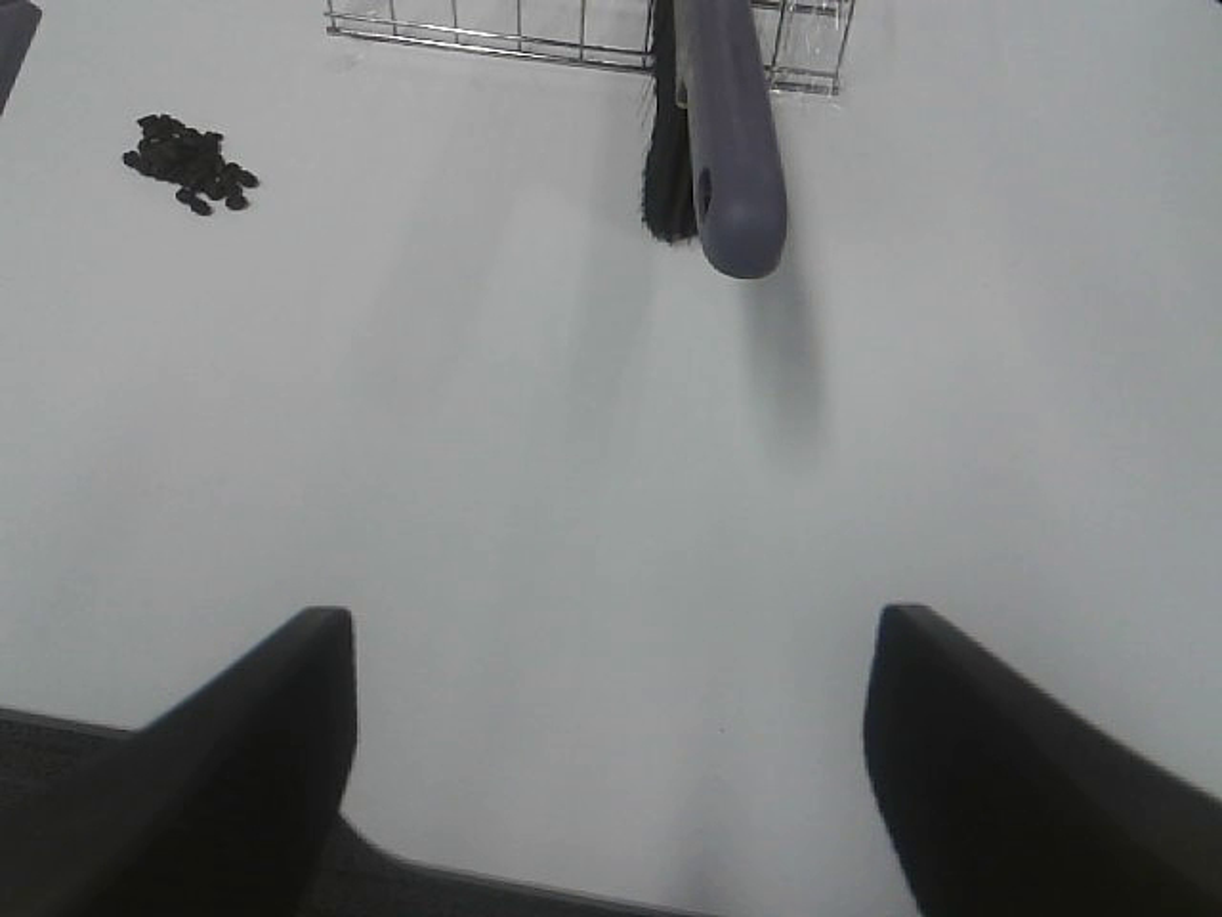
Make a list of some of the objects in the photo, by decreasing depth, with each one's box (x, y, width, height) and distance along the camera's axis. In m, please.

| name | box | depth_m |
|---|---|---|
| black bean | [183, 160, 29, 31] | 0.487 |
| gray handled brush | [642, 0, 145, 279] | 0.306 |

